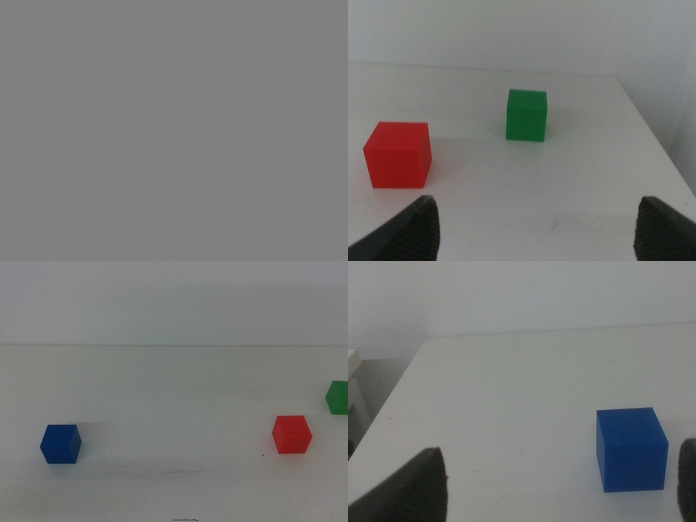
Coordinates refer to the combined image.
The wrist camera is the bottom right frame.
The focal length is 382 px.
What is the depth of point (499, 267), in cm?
57.9
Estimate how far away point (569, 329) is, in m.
0.631
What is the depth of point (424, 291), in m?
0.594
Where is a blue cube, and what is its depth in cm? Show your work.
Location: (631, 449)
Endpoints: (630, 409), (634, 491)
Span in pixels = sqrt((634 - 630)^2 + (491 - 409)^2) = 82 px
Actual span: about 6.8 cm
Depth = focal length * actual span / span in pixels = 382 * 6.8 / 82 = 31.7 cm
